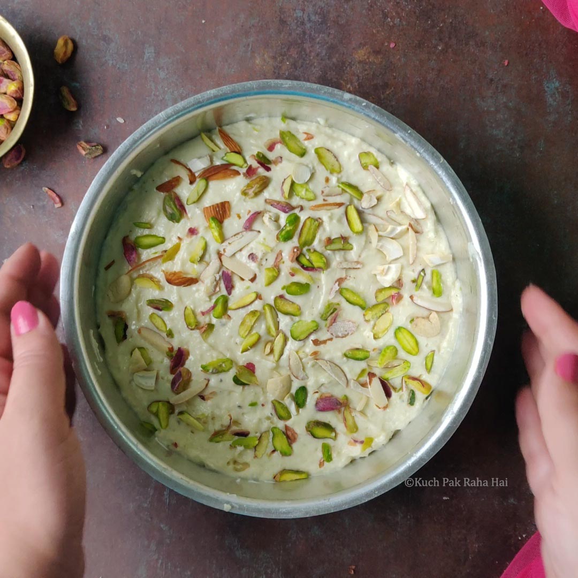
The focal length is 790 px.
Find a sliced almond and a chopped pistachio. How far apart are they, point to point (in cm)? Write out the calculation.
Sliced almond: pixel (189, 391), depth ≈ 36.4 cm
Chopped pistachio: pixel (290, 476), depth ≈ 37.0 cm
Gap in the image plane ≈ 6.2 cm
Depth gap = 37.0 - 36.4 = 0.6 cm
Straight-line distance = √(gap in the image plane² + depth gap²) = √(6.2² + 0.6²) = 6.2 cm
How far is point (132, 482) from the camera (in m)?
0.383
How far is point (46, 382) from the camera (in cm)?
31.5
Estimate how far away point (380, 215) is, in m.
0.371
